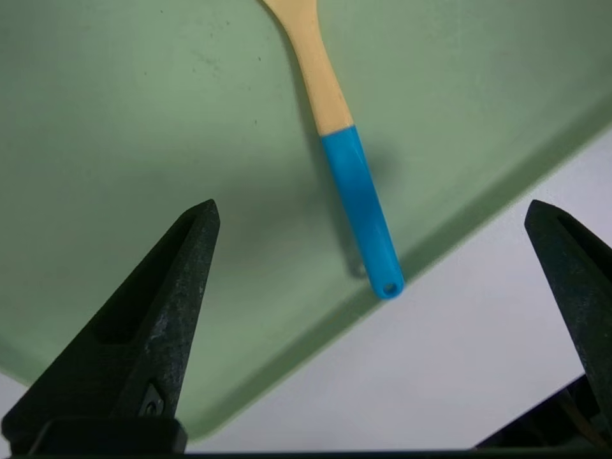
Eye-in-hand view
Compute the depth of the spot at 33,213 in camera coordinates.
0.173 m
Of the spot at 375,112 and the spot at 75,275, which is a longer way from the camera?
the spot at 75,275
How far off is the spot at 270,31 from whoever took this picture?
0.148 m
Is the spot at 142,296 at less than 0.06 m from the camera?
no
How far back from the lens is the spot at 479,322?
0.212 m
For this image, is the spot at 423,368 less than 0.1 m away from the camera?
no
